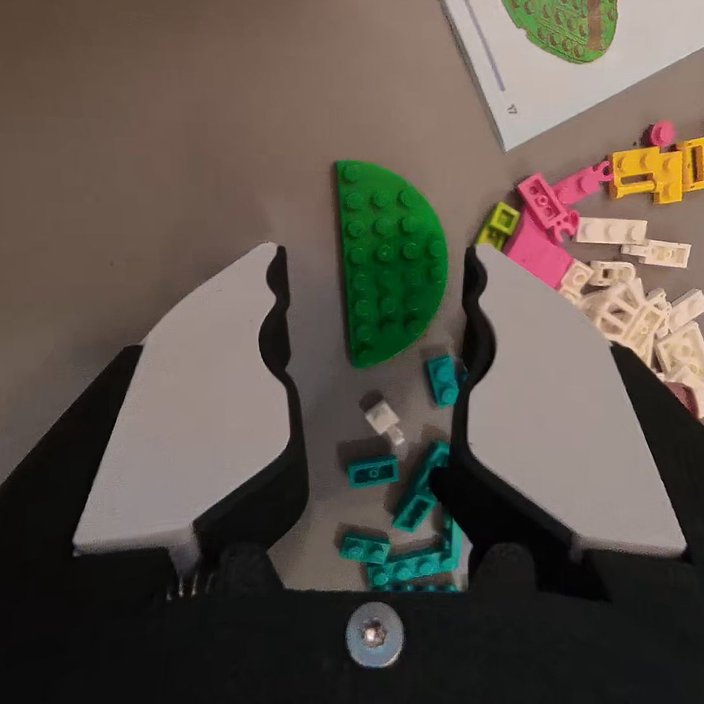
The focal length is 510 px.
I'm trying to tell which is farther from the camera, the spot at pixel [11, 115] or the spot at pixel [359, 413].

The spot at pixel [359, 413].

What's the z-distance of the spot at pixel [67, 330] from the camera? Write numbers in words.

Fifteen centimetres.

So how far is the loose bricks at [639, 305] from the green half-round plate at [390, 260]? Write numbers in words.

Eight centimetres.

